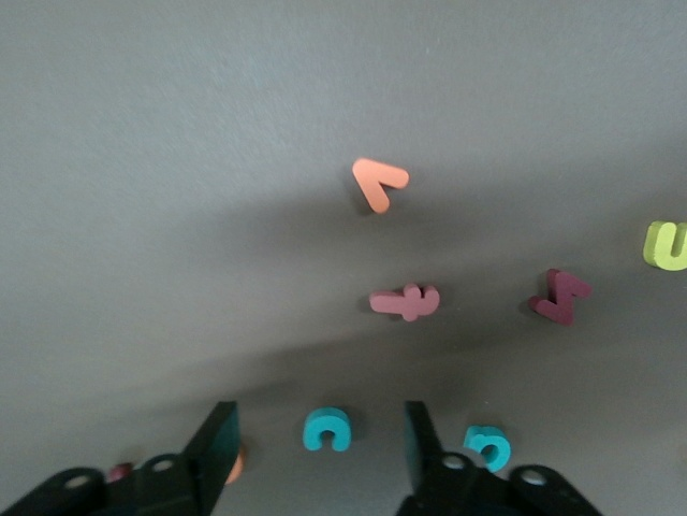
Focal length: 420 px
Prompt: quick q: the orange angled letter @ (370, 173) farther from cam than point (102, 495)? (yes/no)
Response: Yes

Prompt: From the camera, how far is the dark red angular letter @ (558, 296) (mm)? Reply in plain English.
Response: From the lens, the dark red angular letter @ (558, 296) is about 208mm away.

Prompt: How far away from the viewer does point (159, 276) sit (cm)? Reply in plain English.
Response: The distance between the lens and point (159, 276) is 20.0cm.

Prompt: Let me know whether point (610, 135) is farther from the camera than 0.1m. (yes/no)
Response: Yes

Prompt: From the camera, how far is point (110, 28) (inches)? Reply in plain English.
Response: Point (110, 28) is at a depth of 6.9in.

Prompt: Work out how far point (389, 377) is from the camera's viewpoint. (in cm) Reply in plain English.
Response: The camera sees point (389, 377) at a depth of 21.9cm.

